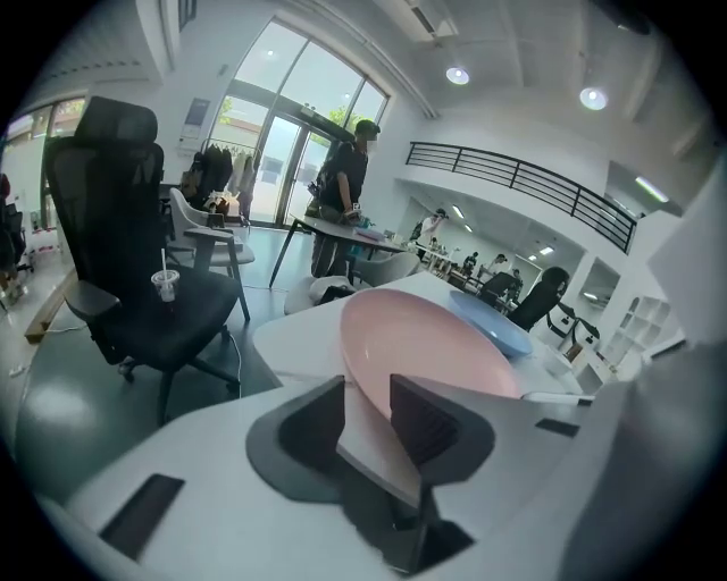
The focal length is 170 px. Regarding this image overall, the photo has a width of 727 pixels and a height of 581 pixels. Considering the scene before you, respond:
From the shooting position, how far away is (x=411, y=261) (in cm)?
75.6

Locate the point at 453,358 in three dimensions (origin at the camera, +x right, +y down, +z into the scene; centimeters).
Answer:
(13.2, 9.3, 22.6)

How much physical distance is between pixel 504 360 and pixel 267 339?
30.5 cm

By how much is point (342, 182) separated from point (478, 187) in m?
3.755

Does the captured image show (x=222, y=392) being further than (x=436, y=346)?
Yes

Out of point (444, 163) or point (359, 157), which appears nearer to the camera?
point (359, 157)

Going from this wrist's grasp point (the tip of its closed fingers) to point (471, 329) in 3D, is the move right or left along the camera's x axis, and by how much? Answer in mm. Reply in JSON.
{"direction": "right", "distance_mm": 166}

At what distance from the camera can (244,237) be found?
2.546 meters

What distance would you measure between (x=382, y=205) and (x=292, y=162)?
290.2 centimetres

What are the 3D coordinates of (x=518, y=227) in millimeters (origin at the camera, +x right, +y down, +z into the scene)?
(4257, -1850, 3589)

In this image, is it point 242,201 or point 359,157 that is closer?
point 359,157

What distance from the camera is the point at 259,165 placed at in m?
2.578

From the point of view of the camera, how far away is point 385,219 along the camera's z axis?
540.8 cm

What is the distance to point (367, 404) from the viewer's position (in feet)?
0.437

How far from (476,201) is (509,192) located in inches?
45.19

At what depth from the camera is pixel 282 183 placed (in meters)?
3.097

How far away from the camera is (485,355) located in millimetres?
219

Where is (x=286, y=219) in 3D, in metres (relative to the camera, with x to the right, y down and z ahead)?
(-1.786, -1.757, 3.627)

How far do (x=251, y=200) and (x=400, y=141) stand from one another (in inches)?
172.81

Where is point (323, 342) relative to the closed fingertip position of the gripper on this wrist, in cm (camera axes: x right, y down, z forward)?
(-5.0, -0.4, 6.2)

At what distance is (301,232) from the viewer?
13.229ft

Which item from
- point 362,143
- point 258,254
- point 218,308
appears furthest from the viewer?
point 258,254

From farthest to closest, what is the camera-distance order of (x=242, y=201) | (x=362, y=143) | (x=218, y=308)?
(x=242, y=201) → (x=362, y=143) → (x=218, y=308)

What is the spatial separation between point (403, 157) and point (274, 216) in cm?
419.1

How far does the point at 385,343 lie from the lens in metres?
0.213

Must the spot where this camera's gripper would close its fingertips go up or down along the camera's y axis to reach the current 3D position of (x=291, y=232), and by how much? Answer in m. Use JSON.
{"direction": "up", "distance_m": 0.571}

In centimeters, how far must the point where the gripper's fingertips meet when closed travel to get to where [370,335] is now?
10.0
